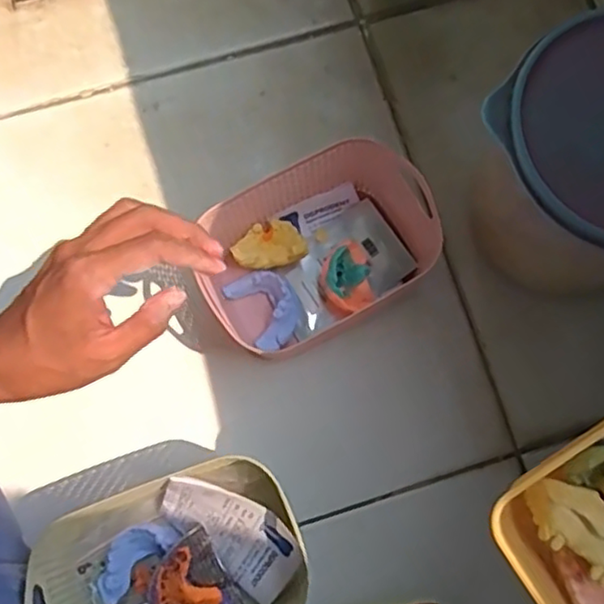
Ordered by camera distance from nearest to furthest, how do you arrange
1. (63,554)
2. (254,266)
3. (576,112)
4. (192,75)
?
(576,112)
(63,554)
(254,266)
(192,75)

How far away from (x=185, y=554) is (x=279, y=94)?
38.6 cm

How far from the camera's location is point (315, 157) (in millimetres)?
477

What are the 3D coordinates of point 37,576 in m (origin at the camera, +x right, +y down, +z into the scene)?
(-0.169, 0.176, 0.420)

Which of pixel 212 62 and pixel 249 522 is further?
pixel 212 62

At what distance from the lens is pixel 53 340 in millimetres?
363

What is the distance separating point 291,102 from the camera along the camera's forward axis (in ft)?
1.88

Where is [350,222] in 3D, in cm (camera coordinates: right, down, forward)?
(4.1, -6.6, 54.1)

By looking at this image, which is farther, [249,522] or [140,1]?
[140,1]

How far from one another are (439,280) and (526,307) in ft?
0.24

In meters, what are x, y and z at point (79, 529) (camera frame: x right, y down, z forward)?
(-0.154, 0.157, 0.453)

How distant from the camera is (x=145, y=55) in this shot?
58.3cm

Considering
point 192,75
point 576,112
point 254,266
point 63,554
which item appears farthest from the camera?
point 192,75

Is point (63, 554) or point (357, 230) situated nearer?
point (63, 554)

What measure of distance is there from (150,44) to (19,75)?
0.12 m

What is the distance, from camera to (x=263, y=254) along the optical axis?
0.52m

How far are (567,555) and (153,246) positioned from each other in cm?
26.2

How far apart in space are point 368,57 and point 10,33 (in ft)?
1.06

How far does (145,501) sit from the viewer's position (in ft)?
1.58

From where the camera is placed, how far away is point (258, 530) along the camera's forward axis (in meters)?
0.45

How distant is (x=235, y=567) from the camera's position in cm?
46.4

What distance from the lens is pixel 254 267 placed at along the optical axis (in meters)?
0.52

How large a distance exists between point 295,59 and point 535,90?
250mm
